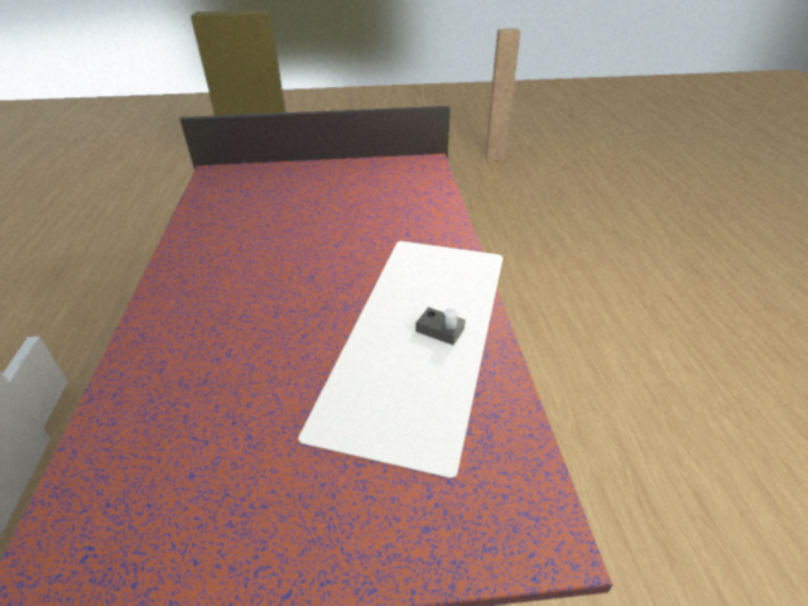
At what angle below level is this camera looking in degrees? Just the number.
40
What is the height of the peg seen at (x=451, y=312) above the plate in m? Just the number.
0.033
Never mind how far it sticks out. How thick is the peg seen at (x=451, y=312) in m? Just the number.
0.027
